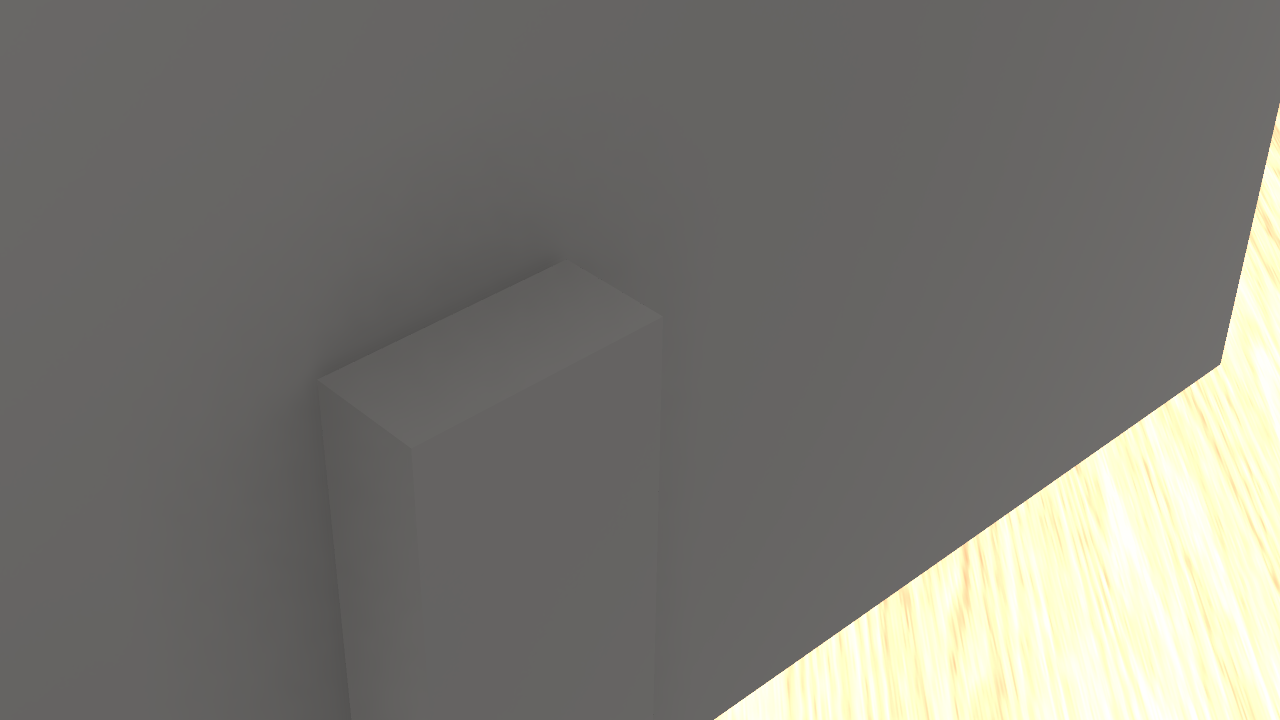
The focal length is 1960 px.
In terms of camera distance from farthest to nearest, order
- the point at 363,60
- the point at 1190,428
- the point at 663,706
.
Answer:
1. the point at 1190,428
2. the point at 663,706
3. the point at 363,60

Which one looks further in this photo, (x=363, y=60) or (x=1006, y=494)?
(x=1006, y=494)

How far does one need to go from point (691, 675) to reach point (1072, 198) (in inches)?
5.89

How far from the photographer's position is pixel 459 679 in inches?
13.49

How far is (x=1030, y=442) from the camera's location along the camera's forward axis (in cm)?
52.3

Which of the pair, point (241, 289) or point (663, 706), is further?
point (663, 706)

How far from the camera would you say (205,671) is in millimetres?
336

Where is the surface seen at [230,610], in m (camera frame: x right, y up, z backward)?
(-0.070, -0.043, -0.333)

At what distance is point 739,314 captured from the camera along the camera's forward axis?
0.401m

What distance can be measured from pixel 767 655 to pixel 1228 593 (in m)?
0.291

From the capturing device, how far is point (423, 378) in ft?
1.057

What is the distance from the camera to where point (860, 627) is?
683 mm

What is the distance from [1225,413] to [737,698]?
1.268 ft

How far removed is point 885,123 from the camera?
40.8 cm

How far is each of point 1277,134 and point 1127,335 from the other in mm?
494

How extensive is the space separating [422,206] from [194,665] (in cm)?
8.8

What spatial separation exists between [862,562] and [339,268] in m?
0.209

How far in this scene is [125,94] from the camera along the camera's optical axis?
0.896 ft

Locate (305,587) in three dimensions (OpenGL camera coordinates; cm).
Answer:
(-5.9, -4.0, -34.4)

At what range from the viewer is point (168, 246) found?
11.41 inches

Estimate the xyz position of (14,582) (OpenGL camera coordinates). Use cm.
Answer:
(-9.5, -3.4, -29.7)

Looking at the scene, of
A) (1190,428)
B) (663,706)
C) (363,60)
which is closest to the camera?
(363,60)

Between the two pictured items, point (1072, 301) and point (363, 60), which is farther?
point (1072, 301)
